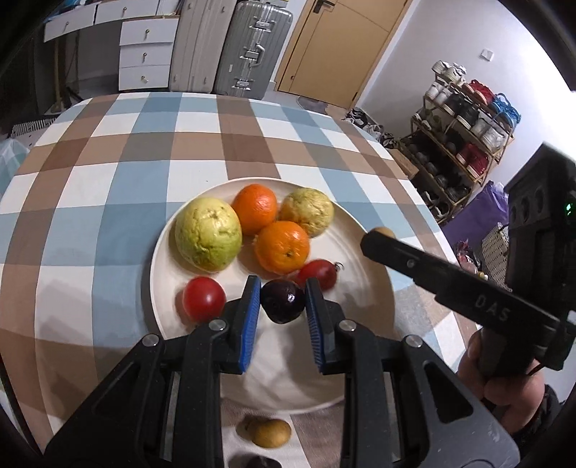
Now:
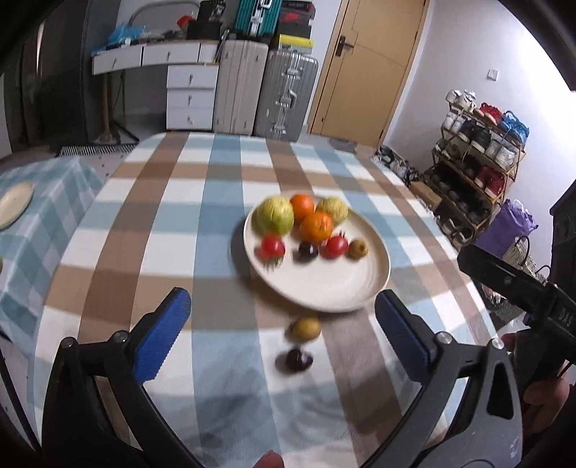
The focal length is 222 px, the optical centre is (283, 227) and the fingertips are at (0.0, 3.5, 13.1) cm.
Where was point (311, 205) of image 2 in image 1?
[274, 205]
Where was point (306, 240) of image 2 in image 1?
[264, 272]
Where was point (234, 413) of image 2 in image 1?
out of view
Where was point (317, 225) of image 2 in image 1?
[283, 248]
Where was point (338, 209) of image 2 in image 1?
[320, 213]
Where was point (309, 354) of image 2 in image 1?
[275, 461]
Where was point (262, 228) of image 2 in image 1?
[185, 257]
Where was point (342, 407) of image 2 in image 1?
out of view
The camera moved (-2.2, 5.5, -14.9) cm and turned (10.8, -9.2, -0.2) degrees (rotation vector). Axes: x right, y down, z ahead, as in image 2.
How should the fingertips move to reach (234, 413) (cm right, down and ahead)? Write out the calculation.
Match in image 1: out of view, so can't triangulate
Depth: about 15.2 cm
Right of the camera: about -4.7 cm
Down from the camera: about 17.7 cm
Offset = (right, down, depth) - fingertips = (-4.7, 17.7, 15.2) - (0.0, 3.5, 13.1) = (-4.7, 14.2, 2.1) cm
Between the fingers? no
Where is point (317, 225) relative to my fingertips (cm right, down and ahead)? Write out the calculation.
Match in image 1: (283, 248)
Lens distortion: small
Without the rotation = (283, 248) rotated by (-10.8, 9.2, 0.2) degrees = (320, 292)
Shift in y = 292 - 225 = 67 px
Pixels from centre = 292 - 227 = 65 px
Depth = (focal length * move down - pixels from centre * move ahead) / shift = (222 * 5.5 - 65 * (-14.9)) / 67 = (1221 - (-968.5)) / 67 = 2189.5 / 67 = 32.7 cm
Right of the camera = (x - centre x) * depth / focal length = (317 - 283) * 32.7 / 222 = 5.0 cm
Down from the camera = (y - centre y) * depth / focal length = (225 - 227) * 32.7 / 222 = -0.3 cm
Offset = (right, down, depth) - fingertips = (5.0, -0.3, 32.7) - (0.0, 3.5, 13.1) = (5.0, -3.8, 19.6) cm
Between the fingers? no
